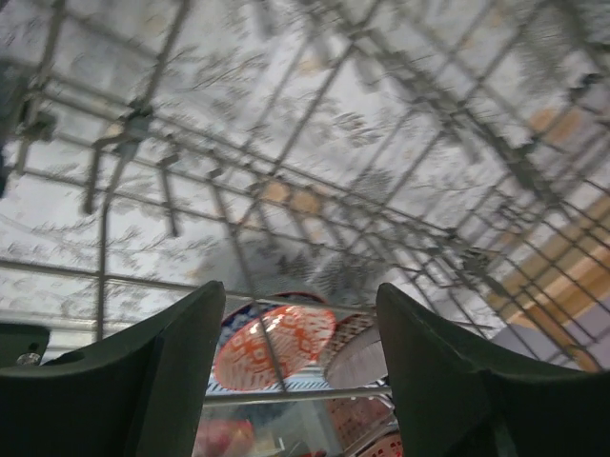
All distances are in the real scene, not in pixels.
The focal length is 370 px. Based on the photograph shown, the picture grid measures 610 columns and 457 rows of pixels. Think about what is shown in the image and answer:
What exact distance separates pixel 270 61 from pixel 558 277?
1.696ft

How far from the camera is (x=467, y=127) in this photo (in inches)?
13.36

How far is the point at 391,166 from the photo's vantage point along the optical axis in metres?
0.337

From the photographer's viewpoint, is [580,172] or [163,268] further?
[580,172]

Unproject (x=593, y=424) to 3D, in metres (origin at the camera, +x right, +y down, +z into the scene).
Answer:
(0.034, 0.023, 0.044)

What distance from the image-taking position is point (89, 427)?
0.198ft

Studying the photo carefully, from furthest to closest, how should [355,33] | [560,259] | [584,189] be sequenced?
[560,259] > [584,189] > [355,33]

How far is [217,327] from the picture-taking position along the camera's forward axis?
0.145 metres

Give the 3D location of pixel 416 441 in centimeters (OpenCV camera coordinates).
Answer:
(3.0, 5.7, 10.0)

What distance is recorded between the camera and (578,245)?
20.59 inches

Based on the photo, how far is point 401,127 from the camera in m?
0.313

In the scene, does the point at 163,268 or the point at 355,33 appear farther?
the point at 163,268

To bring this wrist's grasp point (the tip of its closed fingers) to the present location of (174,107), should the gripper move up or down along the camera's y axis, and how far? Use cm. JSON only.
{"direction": "up", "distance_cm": 10.0}

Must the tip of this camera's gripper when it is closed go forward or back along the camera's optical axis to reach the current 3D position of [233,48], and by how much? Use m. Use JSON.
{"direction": "forward", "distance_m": 0.077}

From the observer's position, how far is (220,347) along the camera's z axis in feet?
0.977

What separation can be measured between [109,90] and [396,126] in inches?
8.42

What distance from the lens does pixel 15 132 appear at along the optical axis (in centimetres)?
21.4

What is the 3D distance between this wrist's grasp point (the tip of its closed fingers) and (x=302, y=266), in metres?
0.237

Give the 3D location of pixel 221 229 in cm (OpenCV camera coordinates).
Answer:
(-7.3, -0.3, 31.6)

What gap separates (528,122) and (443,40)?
15.3cm

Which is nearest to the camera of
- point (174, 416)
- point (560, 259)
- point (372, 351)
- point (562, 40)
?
point (174, 416)

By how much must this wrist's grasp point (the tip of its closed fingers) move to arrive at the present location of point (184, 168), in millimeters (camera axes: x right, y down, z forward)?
(-86, -66, 119)

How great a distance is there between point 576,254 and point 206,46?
555 millimetres

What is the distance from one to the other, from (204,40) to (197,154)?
0.077 metres

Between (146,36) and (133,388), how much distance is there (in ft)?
0.665

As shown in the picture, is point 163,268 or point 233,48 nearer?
point 233,48

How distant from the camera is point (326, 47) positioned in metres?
0.246
